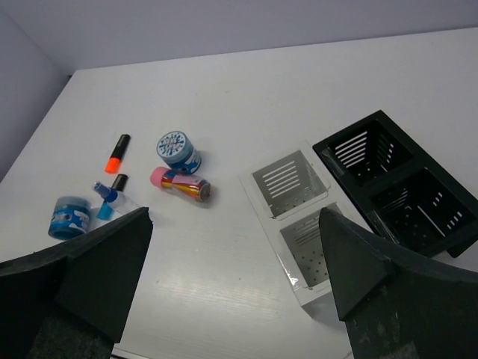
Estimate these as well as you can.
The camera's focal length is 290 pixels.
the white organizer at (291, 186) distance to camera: 0.45 m.
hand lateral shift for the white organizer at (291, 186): Right 0.07 m.
